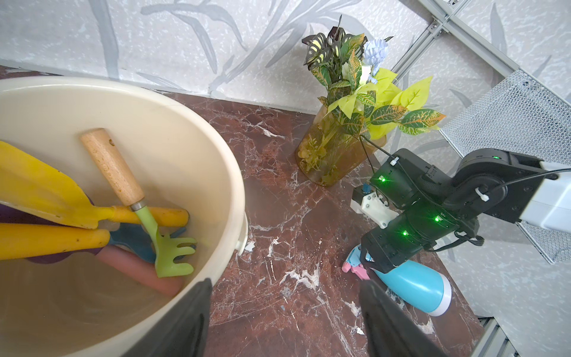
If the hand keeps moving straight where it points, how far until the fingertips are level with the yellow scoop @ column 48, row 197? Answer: roughly 0.082 metres
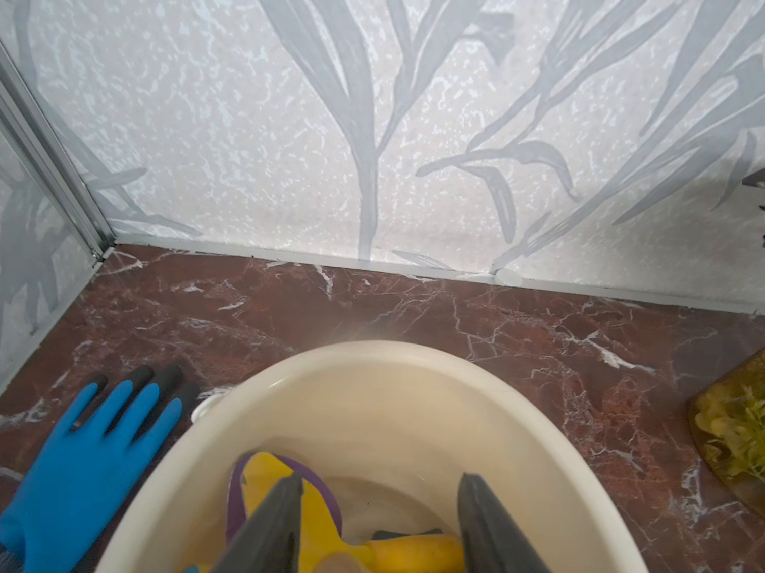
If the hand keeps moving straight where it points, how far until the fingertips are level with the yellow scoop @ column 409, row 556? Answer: roughly 0.064 metres
